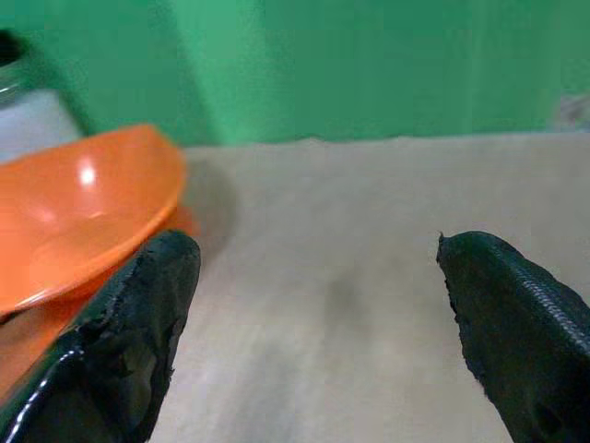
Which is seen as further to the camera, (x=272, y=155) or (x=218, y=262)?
(x=272, y=155)

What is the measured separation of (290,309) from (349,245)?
65 mm

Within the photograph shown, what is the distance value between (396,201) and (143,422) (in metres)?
0.248

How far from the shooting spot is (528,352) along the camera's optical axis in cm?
6.6

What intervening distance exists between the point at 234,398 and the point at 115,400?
0.460ft

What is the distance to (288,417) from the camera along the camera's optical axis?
17.4 cm

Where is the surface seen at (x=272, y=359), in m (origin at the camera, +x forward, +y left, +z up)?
(0.200, 0.012, -0.076)

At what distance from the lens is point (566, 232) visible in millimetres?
228

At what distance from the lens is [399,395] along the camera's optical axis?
170mm

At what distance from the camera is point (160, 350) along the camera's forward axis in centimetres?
7.3

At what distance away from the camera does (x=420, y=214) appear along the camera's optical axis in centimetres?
26.9

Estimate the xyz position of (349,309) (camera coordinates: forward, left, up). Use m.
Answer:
(0.215, -0.032, -0.053)

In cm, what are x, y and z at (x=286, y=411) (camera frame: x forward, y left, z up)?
(17.6, 0.4, -9.2)

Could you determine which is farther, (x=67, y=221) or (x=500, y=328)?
(x=67, y=221)

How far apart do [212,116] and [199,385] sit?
269 mm

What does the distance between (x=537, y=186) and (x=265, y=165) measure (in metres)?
0.231

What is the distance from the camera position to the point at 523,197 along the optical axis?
0.259 m

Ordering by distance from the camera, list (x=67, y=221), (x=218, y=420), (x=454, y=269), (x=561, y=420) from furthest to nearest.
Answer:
(x=67, y=221) > (x=218, y=420) > (x=454, y=269) > (x=561, y=420)

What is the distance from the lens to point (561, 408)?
0.198ft

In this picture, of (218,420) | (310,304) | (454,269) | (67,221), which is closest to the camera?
(454,269)

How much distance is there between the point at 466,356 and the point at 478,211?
7.70 inches

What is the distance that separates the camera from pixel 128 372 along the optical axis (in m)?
0.063

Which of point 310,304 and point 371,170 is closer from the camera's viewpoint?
point 310,304
